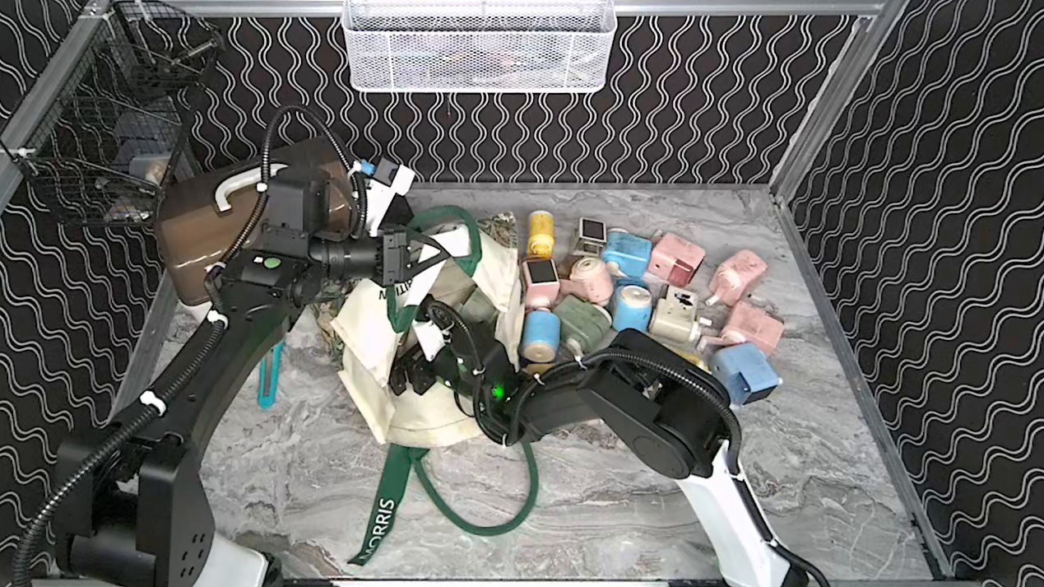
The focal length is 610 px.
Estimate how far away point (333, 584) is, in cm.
78.9
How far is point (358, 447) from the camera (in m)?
0.902
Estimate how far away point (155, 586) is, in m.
0.436
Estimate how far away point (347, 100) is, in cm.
112.8
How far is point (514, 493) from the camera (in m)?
0.856
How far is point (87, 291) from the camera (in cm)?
91.2
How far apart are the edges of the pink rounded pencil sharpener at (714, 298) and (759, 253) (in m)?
0.104
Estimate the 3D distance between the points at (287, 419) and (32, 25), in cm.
63.3
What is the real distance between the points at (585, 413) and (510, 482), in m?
0.273
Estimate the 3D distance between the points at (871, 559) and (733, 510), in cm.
37.2
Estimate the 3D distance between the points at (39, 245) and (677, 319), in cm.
93.1
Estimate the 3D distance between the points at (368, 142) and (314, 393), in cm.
49.6
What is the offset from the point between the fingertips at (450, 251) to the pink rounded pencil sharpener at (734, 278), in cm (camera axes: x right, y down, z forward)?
46.2, 4.4, 24.5
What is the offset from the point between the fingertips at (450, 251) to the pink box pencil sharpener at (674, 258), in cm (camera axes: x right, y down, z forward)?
38.1, 1.1, 29.5
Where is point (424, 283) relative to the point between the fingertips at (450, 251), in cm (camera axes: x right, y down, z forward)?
-3.1, 3.9, -1.1
